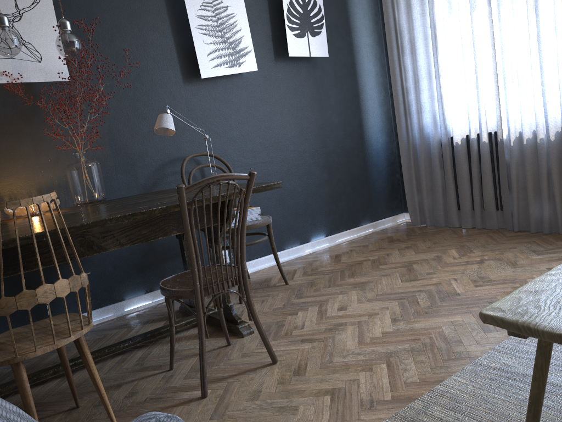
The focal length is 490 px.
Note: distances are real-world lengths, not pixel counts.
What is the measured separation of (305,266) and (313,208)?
2.08 ft

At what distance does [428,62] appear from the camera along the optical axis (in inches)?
153

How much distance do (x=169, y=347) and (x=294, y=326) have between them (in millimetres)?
625

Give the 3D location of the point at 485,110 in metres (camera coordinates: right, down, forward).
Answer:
(1.51, -0.80, 3.60)

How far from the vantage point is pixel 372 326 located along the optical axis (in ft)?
7.40

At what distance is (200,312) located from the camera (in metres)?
1.84

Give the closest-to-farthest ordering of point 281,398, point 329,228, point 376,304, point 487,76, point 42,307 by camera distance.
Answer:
point 281,398, point 376,304, point 42,307, point 487,76, point 329,228

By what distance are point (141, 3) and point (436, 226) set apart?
286 cm

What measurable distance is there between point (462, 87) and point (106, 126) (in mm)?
2612

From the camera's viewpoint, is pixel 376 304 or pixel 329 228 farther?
pixel 329 228

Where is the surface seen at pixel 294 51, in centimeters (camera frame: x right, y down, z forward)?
(10, -126, 367)

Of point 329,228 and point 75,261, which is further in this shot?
point 329,228

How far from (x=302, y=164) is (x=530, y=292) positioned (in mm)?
3048

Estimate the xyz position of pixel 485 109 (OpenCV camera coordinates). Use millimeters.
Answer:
(1515, -812, 3605)

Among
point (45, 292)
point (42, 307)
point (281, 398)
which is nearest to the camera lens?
point (45, 292)

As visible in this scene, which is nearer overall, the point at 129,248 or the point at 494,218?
the point at 129,248

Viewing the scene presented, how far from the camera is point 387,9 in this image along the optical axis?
4081 millimetres

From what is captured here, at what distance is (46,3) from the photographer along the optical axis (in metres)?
2.67

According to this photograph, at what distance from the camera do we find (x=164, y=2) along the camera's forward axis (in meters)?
3.17

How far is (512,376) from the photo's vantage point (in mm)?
1646

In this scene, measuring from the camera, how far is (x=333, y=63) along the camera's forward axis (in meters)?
4.05

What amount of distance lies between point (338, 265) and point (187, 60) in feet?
5.71

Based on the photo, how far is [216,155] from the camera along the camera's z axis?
3307mm
